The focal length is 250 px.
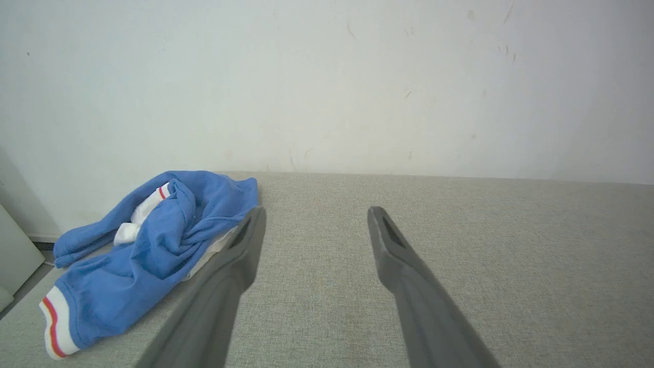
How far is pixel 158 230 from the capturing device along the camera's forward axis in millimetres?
245

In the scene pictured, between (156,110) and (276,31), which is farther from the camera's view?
(156,110)

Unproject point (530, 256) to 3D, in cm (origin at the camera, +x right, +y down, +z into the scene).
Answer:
(22.9, 8.4, 27.1)

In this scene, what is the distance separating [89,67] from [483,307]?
2.496 feet

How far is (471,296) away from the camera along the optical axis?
9.09 inches

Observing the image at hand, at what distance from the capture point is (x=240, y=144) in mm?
577

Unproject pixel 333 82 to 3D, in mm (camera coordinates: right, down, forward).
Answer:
(18, -189, 488)

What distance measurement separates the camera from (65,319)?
208 millimetres

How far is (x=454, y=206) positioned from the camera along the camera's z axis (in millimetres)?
358

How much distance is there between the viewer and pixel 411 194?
39.3 centimetres

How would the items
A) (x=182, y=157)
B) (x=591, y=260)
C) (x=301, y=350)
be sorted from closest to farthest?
(x=301, y=350), (x=591, y=260), (x=182, y=157)

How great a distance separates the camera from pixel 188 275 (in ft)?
0.838

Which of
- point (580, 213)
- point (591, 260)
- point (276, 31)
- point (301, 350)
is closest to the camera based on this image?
point (301, 350)

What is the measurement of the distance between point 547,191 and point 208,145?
0.672m

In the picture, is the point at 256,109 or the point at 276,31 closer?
the point at 276,31

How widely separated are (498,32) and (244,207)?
0.514 m

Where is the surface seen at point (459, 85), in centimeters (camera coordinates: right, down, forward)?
(26.1, -18.2, 47.7)

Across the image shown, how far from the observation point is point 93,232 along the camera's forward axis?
293 millimetres

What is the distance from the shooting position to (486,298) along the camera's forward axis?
0.229 meters

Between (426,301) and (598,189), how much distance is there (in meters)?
0.574

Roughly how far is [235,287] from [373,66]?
477mm

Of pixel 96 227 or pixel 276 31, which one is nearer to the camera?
pixel 96 227

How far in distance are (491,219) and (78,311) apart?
0.463m
